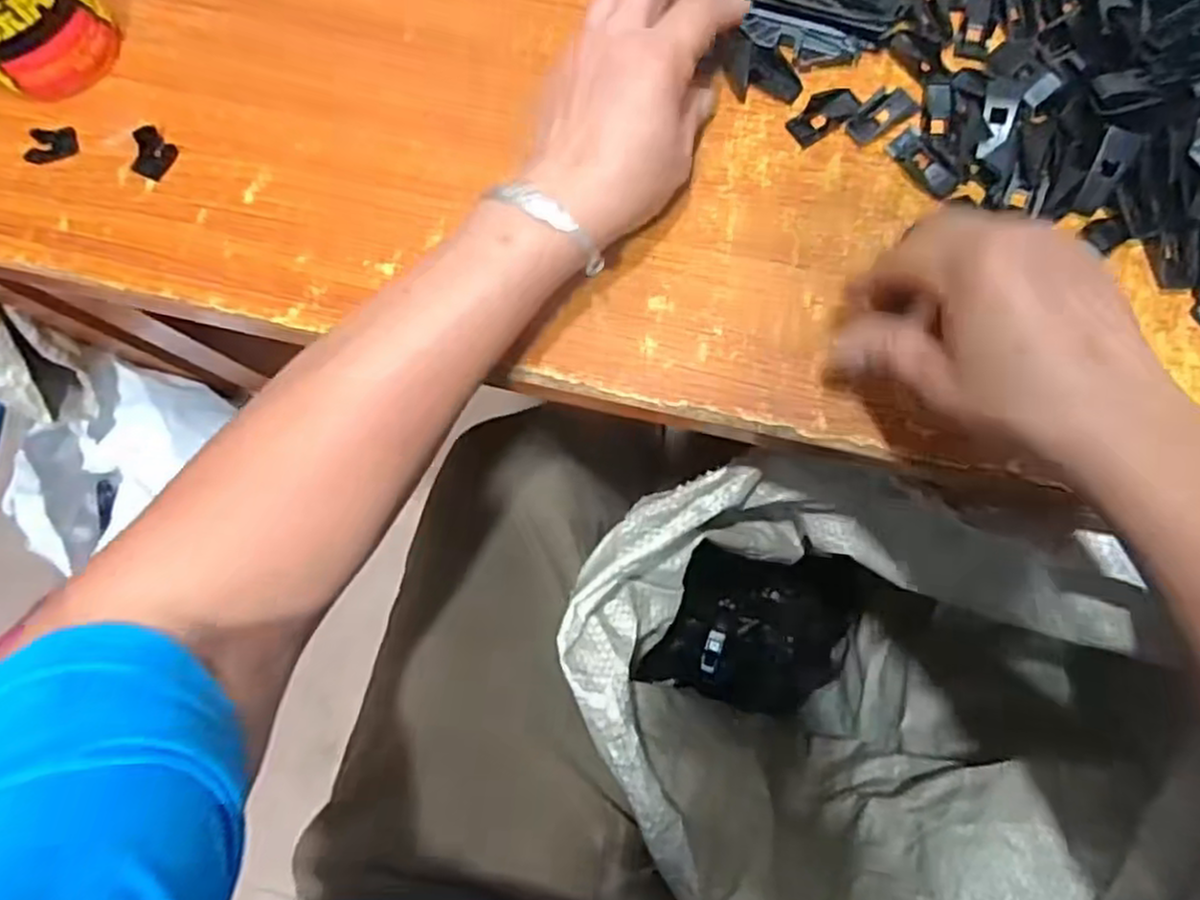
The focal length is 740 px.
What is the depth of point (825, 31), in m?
0.400
